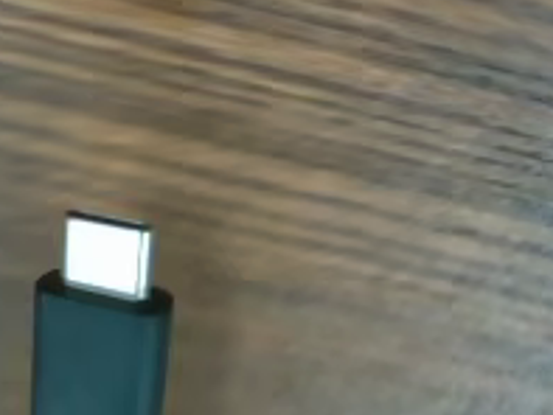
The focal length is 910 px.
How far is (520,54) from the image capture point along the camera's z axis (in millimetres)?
90

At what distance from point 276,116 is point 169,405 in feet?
0.106

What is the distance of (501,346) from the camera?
0.322ft

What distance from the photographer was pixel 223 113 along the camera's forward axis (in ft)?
0.286

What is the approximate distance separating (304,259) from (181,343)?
1.5cm

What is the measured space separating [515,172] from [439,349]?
0.019m

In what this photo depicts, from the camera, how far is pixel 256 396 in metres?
0.097

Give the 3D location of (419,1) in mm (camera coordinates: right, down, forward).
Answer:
(12, -18, 87)

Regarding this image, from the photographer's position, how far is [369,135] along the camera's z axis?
0.295ft

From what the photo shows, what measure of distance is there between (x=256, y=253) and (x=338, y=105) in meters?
0.016

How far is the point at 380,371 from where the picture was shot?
0.320 feet

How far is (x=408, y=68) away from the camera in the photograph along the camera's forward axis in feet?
0.290

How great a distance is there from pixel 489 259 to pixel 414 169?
0.040ft

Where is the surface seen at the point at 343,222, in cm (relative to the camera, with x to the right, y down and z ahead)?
(0.6, 0.2, 9.2)

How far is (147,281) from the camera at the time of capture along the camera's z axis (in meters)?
0.083

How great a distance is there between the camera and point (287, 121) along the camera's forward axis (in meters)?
0.088

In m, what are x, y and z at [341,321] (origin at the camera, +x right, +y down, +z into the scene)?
(0.006, 0.012, 0.095)
